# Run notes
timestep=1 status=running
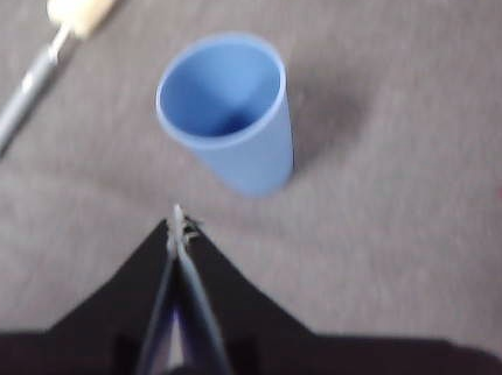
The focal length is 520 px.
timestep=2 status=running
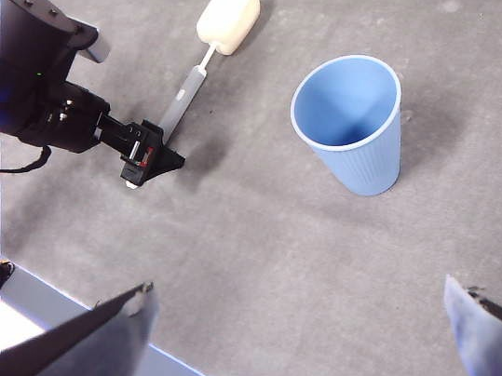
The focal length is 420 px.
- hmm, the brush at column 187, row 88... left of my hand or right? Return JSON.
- {"value": "left"}
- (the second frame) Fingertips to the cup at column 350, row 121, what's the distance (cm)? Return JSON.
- {"value_cm": 26.1}
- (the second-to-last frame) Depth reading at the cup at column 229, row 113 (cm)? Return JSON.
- {"value_cm": 38.9}
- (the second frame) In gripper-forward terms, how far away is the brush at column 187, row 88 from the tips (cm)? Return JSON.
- {"value_cm": 40.8}
